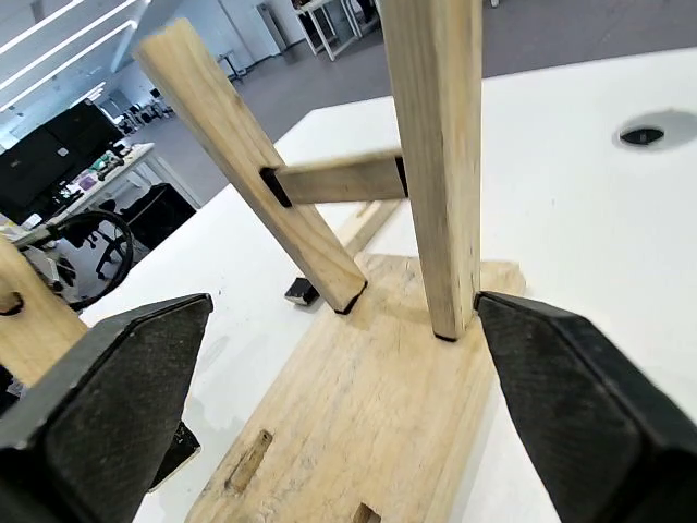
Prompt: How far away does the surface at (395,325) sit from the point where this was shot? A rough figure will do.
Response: 23 centimetres

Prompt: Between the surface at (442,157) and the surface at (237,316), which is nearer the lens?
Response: the surface at (442,157)

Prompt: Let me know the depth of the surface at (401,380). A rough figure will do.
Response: 20 centimetres

